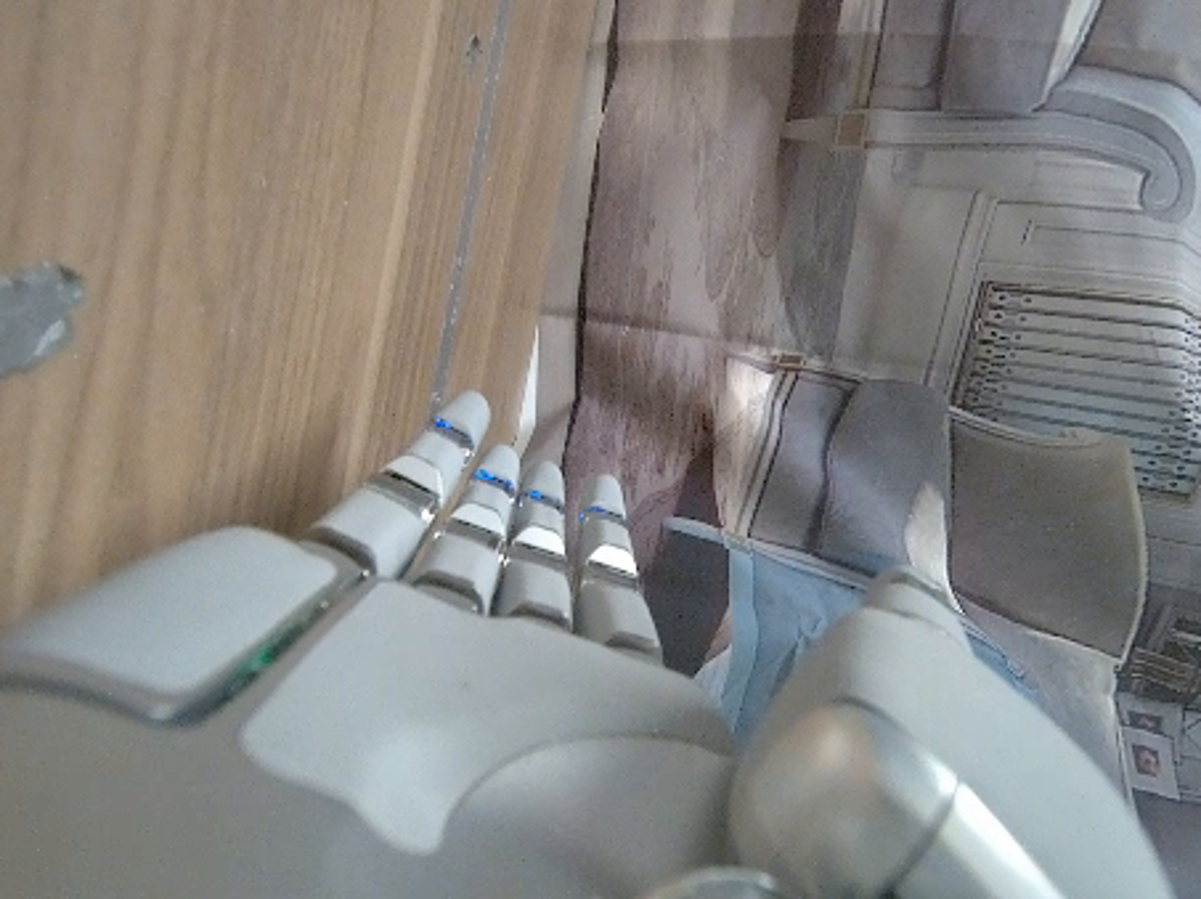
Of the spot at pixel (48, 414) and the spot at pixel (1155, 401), the spot at pixel (1155, 401) is higher.
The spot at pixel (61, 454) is 0.000 metres above the table.
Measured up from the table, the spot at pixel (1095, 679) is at 0.558 metres.
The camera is 0.097 metres above the table.
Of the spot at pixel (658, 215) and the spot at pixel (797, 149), the spot at pixel (658, 215) is lower.
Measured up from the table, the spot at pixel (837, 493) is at 0.297 metres.
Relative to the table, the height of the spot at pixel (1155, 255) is 0.471 metres.
